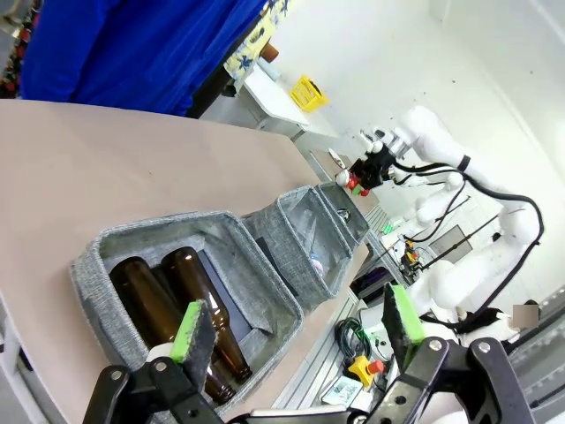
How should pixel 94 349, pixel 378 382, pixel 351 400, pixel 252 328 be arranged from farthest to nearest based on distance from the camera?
1. pixel 378 382
2. pixel 351 400
3. pixel 252 328
4. pixel 94 349

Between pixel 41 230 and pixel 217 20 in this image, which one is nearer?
pixel 41 230

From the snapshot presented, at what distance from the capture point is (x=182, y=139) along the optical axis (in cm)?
68.4

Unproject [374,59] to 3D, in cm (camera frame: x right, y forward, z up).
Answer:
(98.6, 304.8, 167.8)

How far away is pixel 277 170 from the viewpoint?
1008 mm

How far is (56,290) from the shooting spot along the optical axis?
286 millimetres

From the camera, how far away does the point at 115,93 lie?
54.9 centimetres

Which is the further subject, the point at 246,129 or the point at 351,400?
the point at 246,129

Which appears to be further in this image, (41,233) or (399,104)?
(399,104)

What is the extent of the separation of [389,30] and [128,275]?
10.960 ft

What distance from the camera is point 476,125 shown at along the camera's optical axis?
9.349ft

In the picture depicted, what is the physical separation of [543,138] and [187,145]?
3442 mm

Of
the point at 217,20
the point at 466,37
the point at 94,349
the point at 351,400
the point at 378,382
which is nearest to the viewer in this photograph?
the point at 94,349

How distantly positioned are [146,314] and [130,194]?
21.9 cm

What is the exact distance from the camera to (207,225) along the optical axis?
50.7 cm

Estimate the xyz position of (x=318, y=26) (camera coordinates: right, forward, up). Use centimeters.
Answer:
(26.9, 210.6, 143.2)

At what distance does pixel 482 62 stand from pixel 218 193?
10.696 feet

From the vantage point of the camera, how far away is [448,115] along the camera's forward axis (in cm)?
293.5

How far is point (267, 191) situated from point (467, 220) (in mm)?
2891

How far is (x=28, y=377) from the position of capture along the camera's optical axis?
0.703 ft

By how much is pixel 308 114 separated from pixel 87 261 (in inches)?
95.33

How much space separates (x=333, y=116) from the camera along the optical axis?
3339mm

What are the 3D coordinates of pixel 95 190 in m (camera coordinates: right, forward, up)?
(-0.271, 0.411, 0.038)
